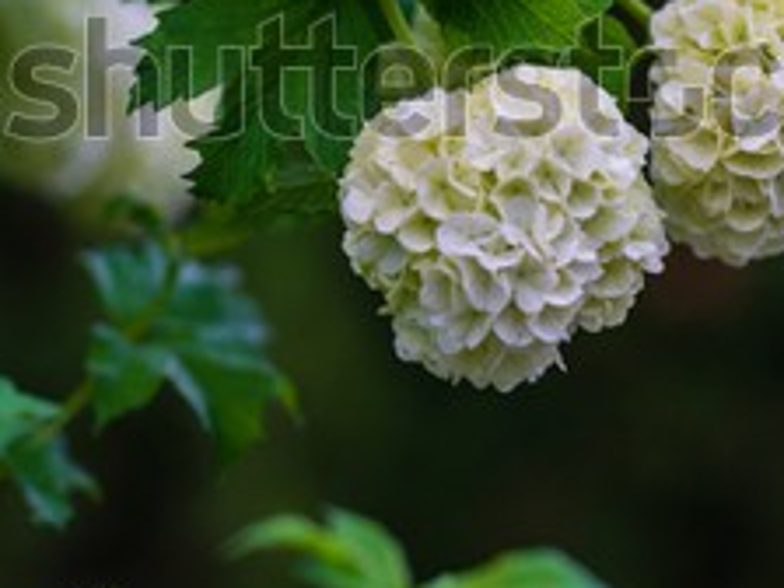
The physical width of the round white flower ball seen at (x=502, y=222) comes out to 6.8 centimetres.
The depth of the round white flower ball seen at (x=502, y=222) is 83.2 centimetres.
